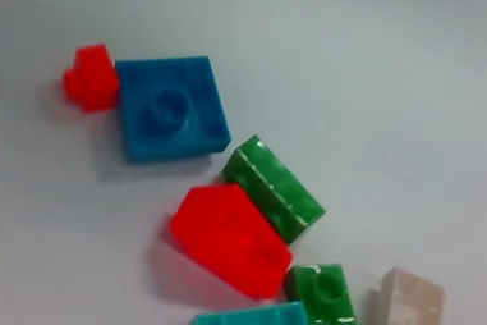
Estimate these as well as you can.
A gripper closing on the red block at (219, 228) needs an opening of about 1 inch.
